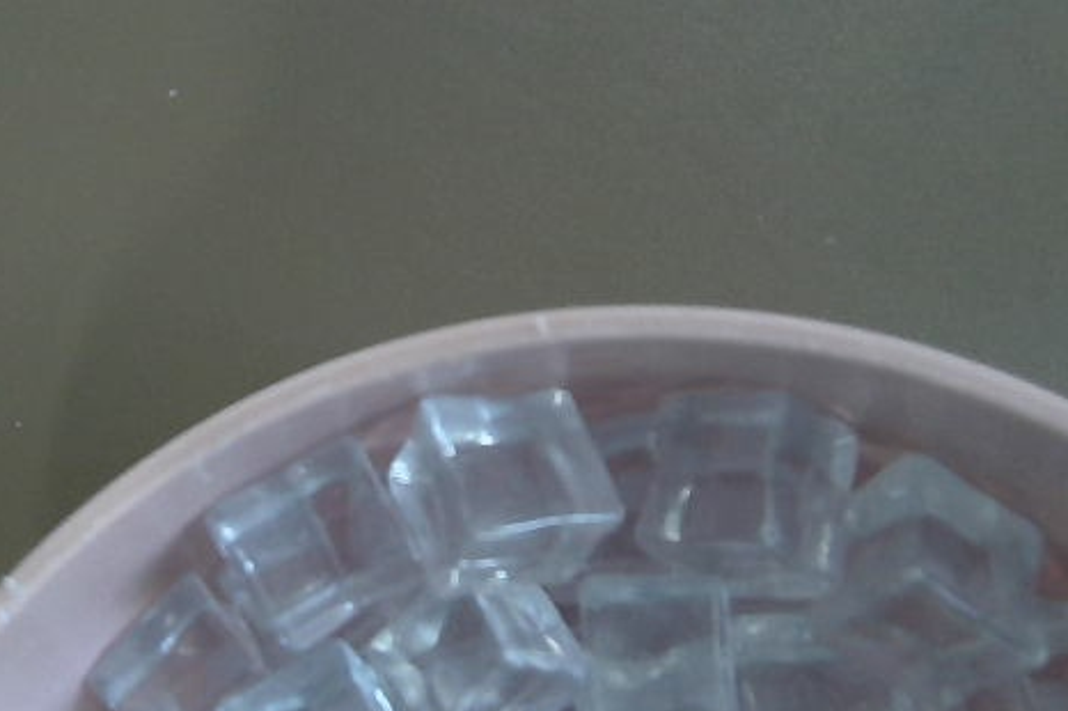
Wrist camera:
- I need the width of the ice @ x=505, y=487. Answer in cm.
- ~3.0 centimetres
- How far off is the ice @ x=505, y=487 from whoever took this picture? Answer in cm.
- ~14.7 centimetres
